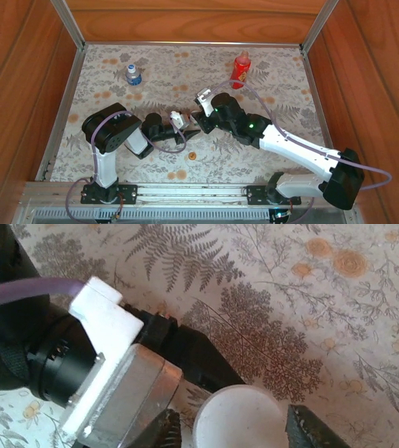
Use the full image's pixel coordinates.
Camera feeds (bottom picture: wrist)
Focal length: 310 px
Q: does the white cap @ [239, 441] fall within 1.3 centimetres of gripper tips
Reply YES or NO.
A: NO.
